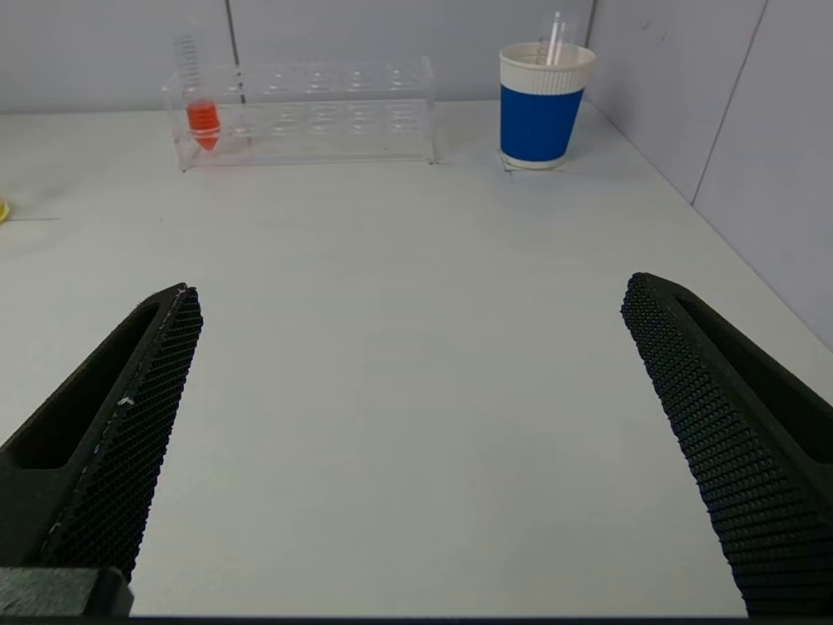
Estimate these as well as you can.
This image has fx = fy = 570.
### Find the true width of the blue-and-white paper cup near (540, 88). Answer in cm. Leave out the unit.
6.3

